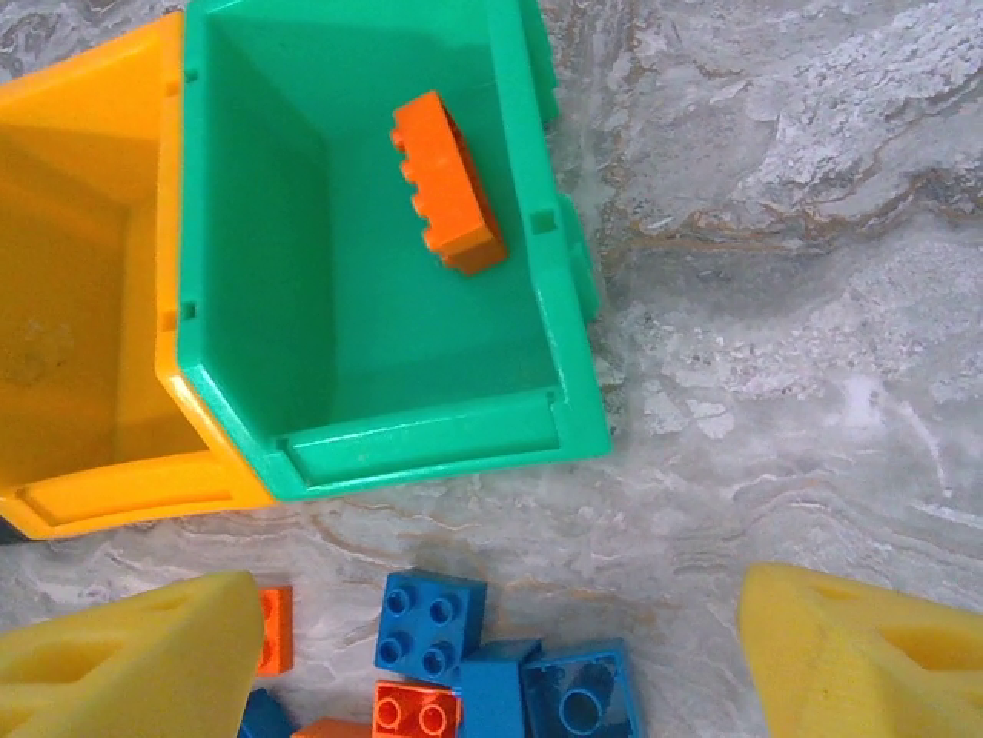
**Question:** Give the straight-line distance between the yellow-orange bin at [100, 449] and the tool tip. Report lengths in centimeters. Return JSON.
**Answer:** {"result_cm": 24.6}

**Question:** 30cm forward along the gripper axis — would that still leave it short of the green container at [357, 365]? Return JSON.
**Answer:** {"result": false}

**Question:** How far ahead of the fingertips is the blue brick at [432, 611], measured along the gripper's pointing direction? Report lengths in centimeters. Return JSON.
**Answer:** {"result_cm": 7.7}

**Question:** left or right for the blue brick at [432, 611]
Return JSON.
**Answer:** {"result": "left"}

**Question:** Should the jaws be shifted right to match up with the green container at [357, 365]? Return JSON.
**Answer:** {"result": false}

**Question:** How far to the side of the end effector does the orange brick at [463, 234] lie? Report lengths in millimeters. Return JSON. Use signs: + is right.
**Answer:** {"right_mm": -11}

